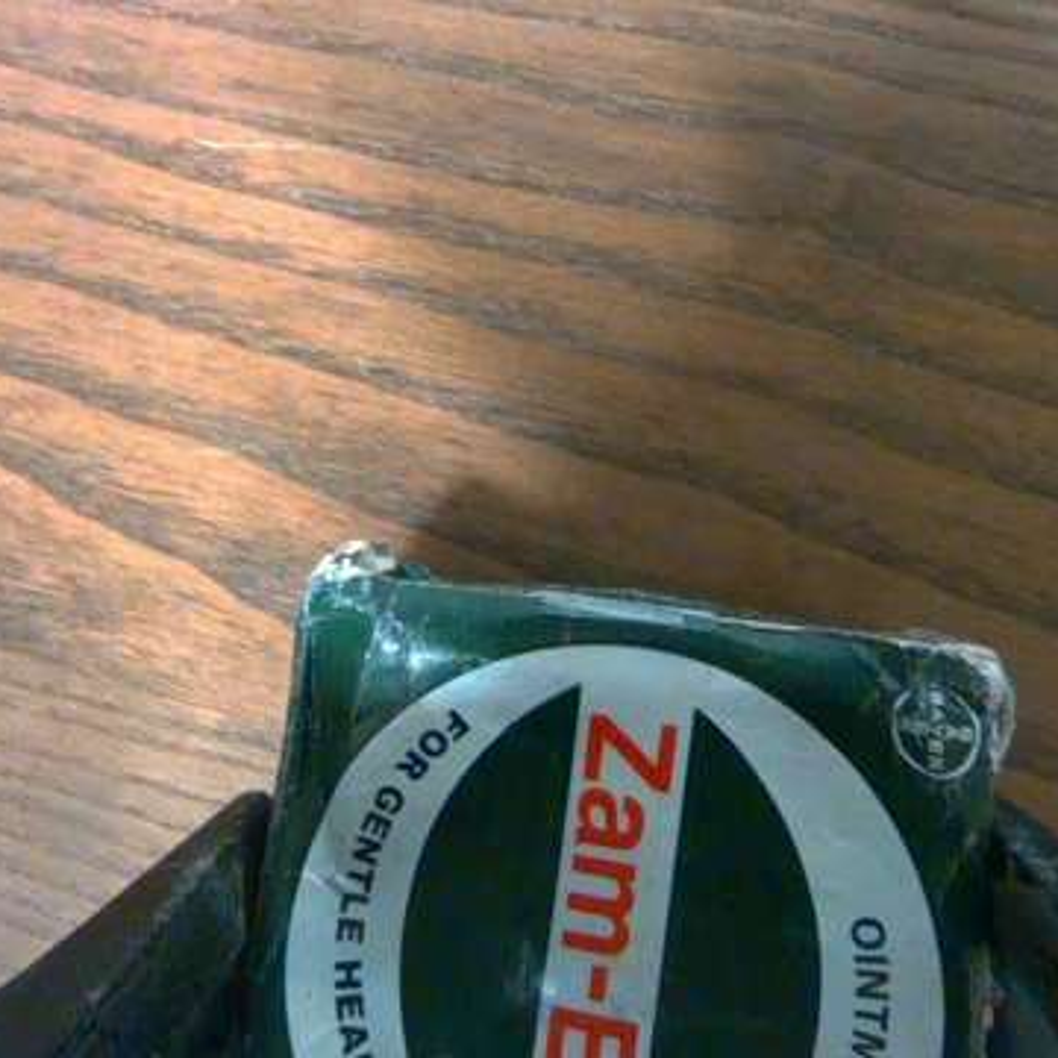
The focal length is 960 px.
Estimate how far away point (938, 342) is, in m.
0.107
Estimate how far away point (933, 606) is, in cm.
10.2
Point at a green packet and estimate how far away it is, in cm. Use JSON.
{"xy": [636, 803], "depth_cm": 7.6}
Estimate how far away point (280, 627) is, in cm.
11.0
